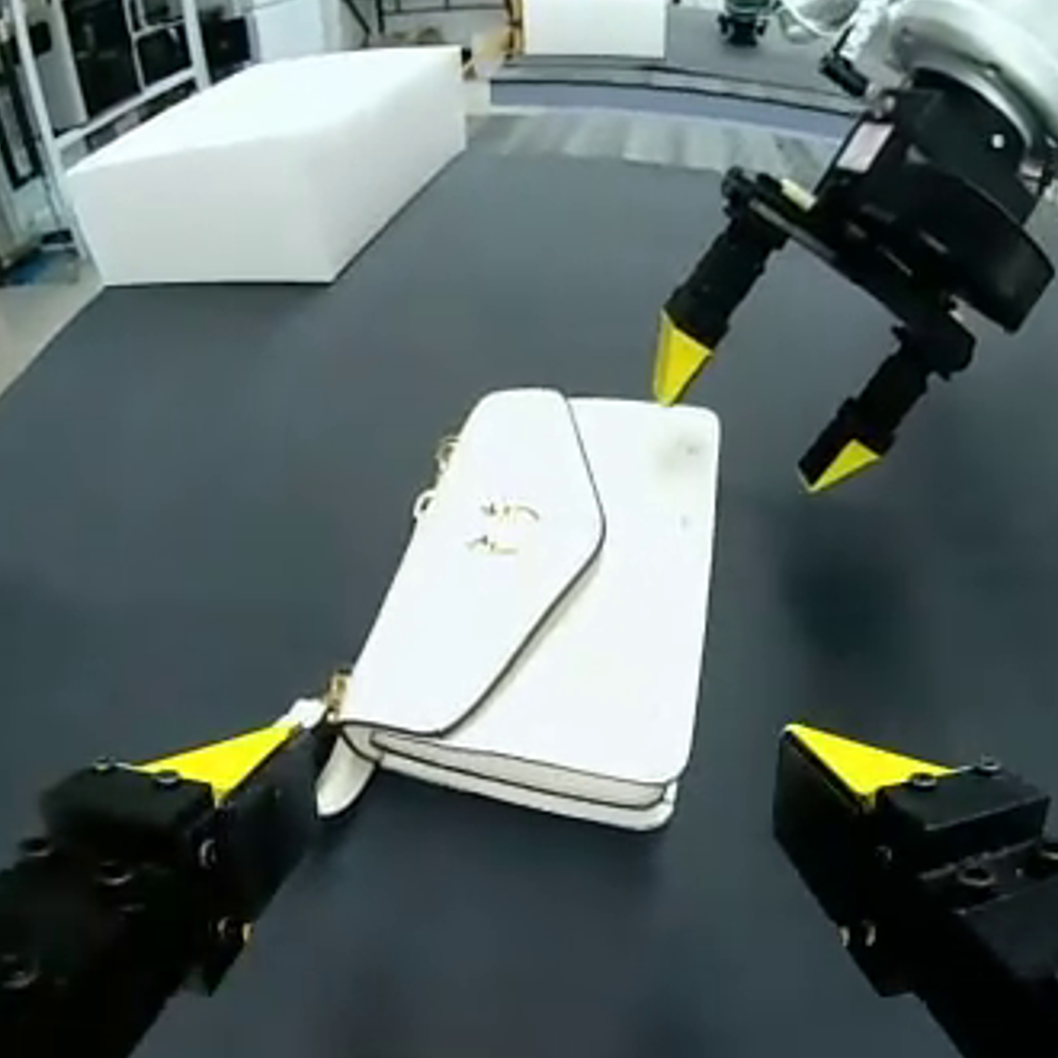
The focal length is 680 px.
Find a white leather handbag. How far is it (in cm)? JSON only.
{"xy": [524, 671], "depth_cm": 25.1}
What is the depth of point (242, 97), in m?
0.598
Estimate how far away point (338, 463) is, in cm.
41.3
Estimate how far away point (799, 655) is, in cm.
31.5
